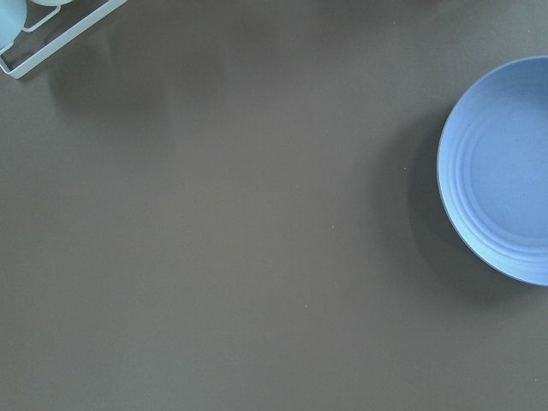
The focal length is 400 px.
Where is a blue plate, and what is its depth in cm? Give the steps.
Position in the image: (504, 171)
Edges: (492, 70), (492, 266)
Size in pixels = 266 − 70 = 196 px
Real size ≈ 19.3 cm
Depth = focal length × real size / size in pixels = 400 × 19.3 / 196 = 39.4 cm
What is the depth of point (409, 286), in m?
0.402
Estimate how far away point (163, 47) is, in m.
0.418
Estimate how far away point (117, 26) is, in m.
0.420
